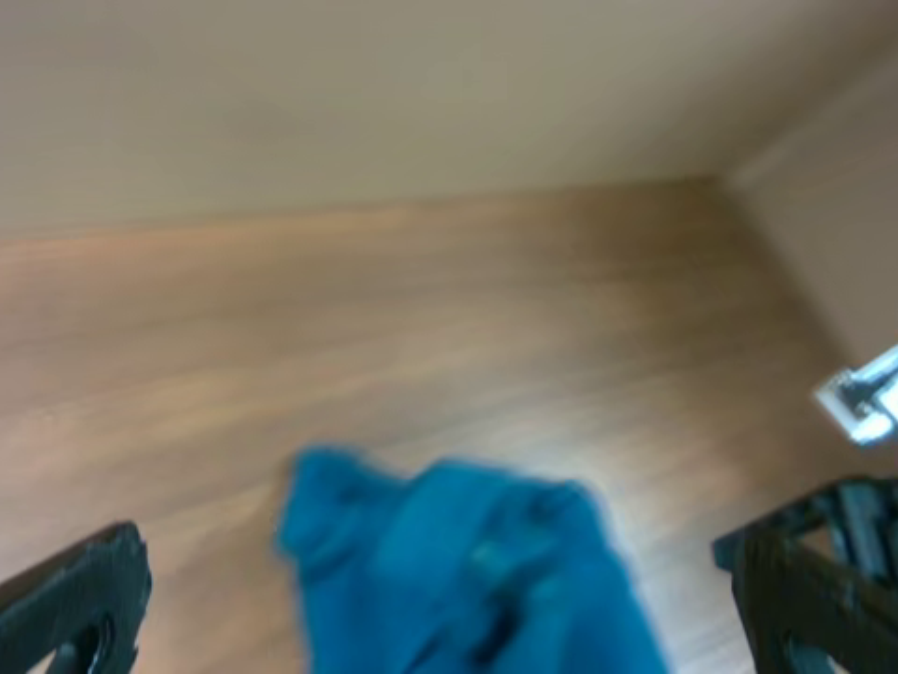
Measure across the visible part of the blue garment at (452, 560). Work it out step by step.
Physical size: about 24.0 cm
Edges: (292, 560), (618, 560)
Size in the image = 618 - 292 = 326 px
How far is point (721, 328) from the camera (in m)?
0.719
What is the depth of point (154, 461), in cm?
40.8
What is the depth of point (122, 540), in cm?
8.9
